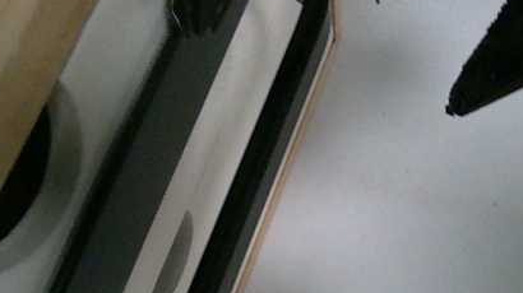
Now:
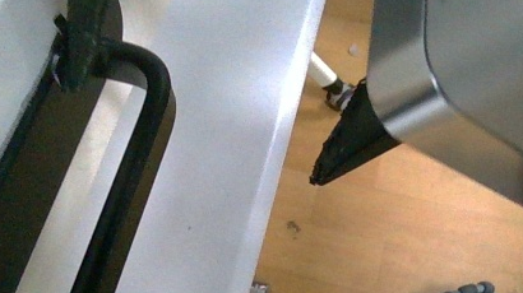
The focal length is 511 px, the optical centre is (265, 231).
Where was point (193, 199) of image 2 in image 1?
[492, 172]
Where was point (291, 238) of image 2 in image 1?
hidden
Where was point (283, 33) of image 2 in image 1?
out of view
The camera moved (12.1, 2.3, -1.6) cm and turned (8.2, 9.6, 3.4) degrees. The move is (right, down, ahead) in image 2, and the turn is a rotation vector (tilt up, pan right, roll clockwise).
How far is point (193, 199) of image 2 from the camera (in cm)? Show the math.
Match in image 1: (492, 172)
Lens distortion: small
Corrected for the turn = (492, 172) rotated by (-8.2, -9.6, -3.4) degrees = (393, 237)
Shift in x = 393 − 193 = 200 px
Pixels from centre = 393 − 265 = 128 px
Depth = (focal length × move right − pixels from centre × move ahead) ÷ shift = (511 × 12.1 − 128 × (-1.6)) ÷ 200 = (6183.1 − (-204.8)) ÷ 200 = 6387.9 ÷ 200 = 31.9 cm
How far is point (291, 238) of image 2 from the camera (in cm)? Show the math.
Match in image 1: hidden, so can't triangulate
Depth ≈ 110.4 cm
